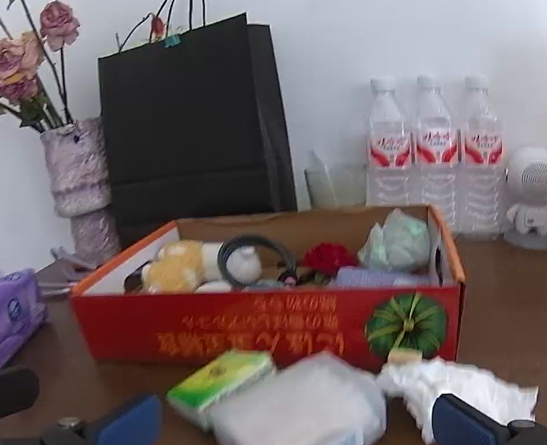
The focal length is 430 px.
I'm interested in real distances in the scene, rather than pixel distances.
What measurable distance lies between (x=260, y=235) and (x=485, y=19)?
43.4 centimetres

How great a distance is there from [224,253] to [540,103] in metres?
0.479

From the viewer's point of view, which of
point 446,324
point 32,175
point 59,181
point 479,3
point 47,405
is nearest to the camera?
point 446,324

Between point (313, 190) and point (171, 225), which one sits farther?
point (313, 190)

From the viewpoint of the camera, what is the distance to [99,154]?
63.1 cm

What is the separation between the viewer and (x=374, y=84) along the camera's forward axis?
542mm

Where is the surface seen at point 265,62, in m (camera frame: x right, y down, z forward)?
(-0.012, -0.216, 0.546)

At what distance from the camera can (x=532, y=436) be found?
69 mm

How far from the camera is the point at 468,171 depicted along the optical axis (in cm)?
51.9

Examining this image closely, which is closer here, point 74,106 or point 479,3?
point 479,3

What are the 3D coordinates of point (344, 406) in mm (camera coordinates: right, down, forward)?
(38, 98, 212)

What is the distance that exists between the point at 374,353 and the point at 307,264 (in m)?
0.187

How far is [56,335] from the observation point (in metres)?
0.435

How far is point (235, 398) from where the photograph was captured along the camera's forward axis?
228 millimetres

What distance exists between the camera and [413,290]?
270 millimetres

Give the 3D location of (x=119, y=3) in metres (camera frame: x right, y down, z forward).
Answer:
(-0.267, -0.391, 0.641)

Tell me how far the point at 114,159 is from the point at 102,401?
1.281ft

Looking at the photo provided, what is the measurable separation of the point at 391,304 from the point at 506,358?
110 millimetres

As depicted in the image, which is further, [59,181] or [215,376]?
[59,181]

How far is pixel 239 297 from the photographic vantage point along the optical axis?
302 mm

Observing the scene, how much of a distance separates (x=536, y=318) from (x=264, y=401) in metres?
0.270

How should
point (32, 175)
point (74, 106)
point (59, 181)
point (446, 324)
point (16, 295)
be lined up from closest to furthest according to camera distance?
point (446, 324)
point (16, 295)
point (59, 181)
point (74, 106)
point (32, 175)

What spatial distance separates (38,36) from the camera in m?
0.509
